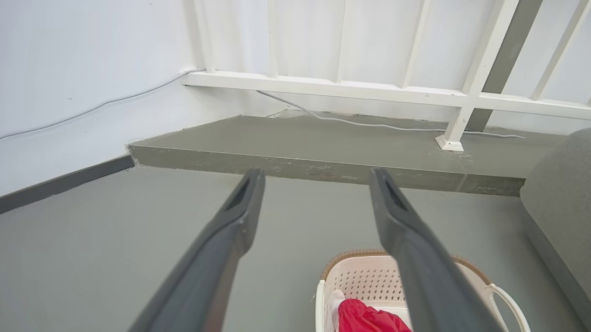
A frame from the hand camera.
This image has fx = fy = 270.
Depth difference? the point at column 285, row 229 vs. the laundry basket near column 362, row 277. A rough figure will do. around 184 mm
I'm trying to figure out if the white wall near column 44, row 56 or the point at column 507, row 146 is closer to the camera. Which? the white wall near column 44, row 56
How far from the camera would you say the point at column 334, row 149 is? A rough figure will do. around 817 mm
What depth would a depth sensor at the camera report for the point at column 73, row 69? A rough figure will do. around 632 mm
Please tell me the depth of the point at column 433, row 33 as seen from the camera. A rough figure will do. around 775 mm
